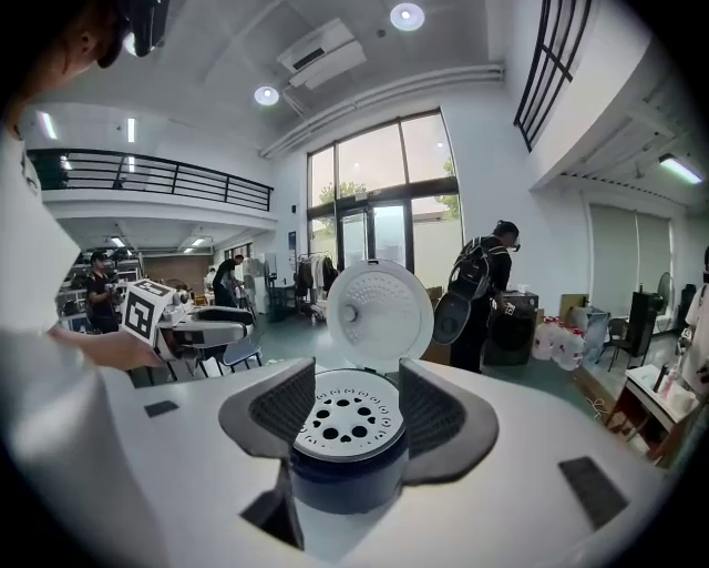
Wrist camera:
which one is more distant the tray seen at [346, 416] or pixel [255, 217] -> Pixel [255, 217]
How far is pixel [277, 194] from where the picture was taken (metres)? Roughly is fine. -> 4.3 m
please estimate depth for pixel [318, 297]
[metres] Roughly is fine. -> 3.9 m
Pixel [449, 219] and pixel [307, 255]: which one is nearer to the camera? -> Pixel [449, 219]
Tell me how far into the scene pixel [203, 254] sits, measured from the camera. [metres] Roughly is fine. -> 5.4 m
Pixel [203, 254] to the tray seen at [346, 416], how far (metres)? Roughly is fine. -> 8.2 m
